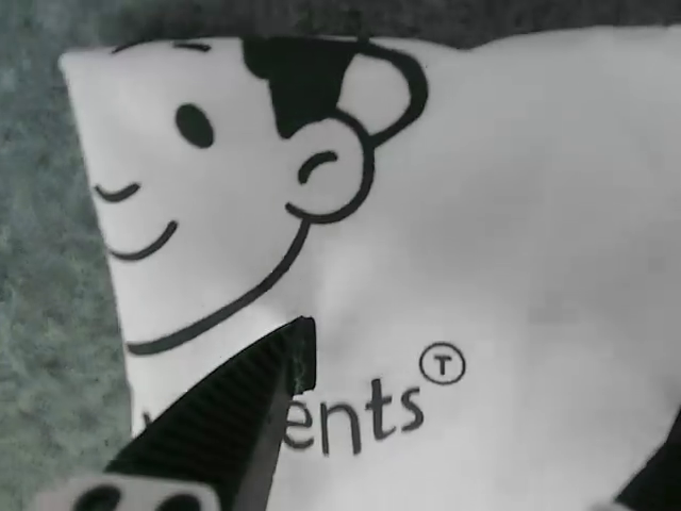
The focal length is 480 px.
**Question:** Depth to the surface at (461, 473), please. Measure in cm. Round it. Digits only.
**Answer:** 16

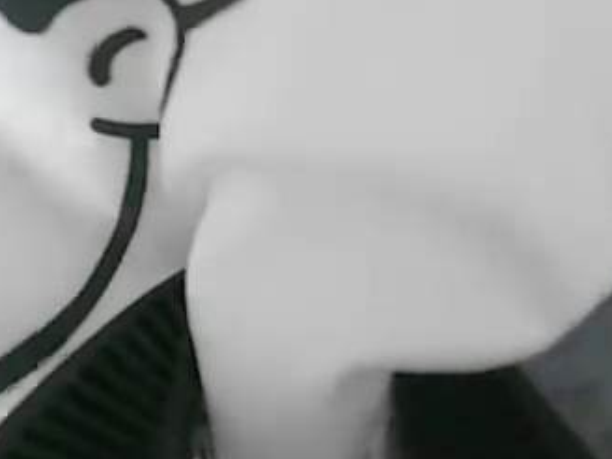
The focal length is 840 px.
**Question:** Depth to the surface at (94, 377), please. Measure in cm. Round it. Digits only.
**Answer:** 10

